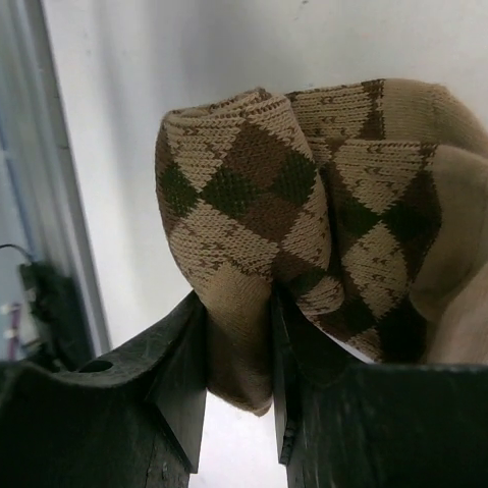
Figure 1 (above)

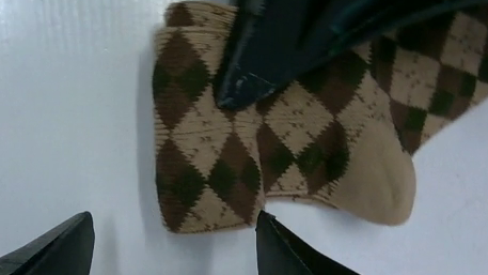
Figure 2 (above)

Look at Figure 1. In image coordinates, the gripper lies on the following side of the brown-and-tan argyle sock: left.
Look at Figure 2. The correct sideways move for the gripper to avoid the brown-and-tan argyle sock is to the left.
